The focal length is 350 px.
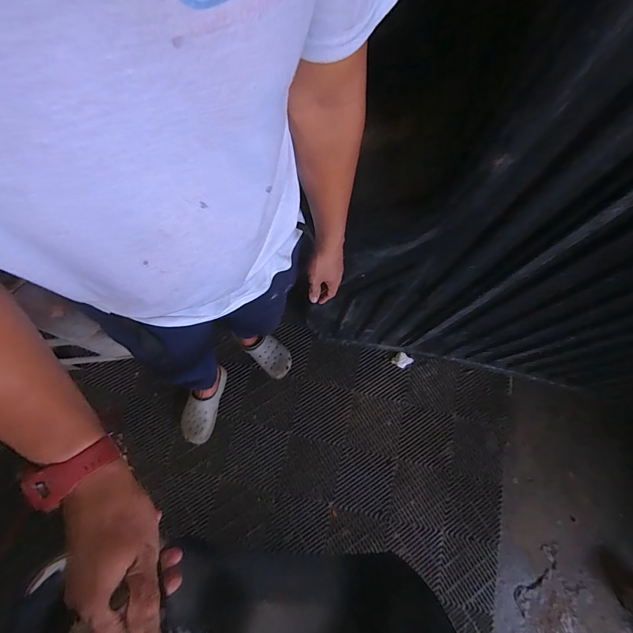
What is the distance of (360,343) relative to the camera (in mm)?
1398

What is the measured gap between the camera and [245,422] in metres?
1.298

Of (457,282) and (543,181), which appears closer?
(543,181)

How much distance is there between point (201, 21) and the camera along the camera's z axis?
0.185m

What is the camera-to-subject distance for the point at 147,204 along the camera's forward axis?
0.877ft

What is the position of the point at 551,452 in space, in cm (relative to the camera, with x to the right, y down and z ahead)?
(91.0, 52.5, 134.9)

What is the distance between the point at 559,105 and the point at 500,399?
127.9cm

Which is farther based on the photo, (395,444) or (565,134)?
(395,444)

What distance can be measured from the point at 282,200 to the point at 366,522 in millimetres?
1162

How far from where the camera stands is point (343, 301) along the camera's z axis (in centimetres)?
101.0

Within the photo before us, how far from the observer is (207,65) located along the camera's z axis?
205mm

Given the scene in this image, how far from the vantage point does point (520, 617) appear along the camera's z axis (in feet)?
3.761

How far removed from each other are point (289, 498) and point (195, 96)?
1244 mm

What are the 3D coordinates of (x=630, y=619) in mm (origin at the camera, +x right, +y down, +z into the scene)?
(1030, 993, 1139)

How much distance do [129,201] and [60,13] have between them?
116 mm

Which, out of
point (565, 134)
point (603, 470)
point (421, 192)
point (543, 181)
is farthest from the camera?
point (603, 470)

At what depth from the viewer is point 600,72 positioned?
0.330 m

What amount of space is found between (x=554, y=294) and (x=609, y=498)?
3.155 feet

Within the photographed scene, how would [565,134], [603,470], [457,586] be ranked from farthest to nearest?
[603,470]
[457,586]
[565,134]

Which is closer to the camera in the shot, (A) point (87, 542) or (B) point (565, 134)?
(A) point (87, 542)

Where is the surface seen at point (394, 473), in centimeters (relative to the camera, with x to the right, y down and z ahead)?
(28.4, 57.4, 127.0)

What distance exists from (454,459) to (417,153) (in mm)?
1176

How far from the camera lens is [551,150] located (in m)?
0.428
